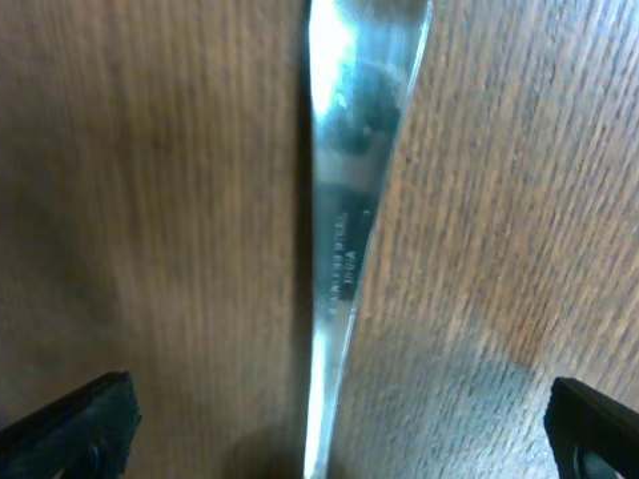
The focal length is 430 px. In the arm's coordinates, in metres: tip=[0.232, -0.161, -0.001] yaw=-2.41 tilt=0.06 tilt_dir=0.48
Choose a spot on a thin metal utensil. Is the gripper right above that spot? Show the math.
Thin metal utensil: at (366, 32)
Going straight down, the gripper lands at: (340, 364)
Error right in the picture: about 0.004 m
Error up in the picture: about 0.072 m
Picture right, in the arm's axes = (cos(yaw), sin(yaw)) = (cos(-2.41), sin(-2.41)) = (-0.744, -0.668)
Picture up, in the arm's axes = (-sin(yaw), cos(yaw)) = (0.668, -0.744)
Move = error right * picture right + error up * picture up = 0.004 * (-0.744, -0.668) + 0.072 * (0.668, -0.744) = (0.045, -0.056) m
New position = tip + move = (0.232, -0.161) + (0.045, -0.056) = (0.277, -0.217) m
Length of the move = sqrt(0.045^2 + (-0.056)^2) = 0.072 m
Lined up (within 0.02 m)? 0.072 >= 0.02, so no
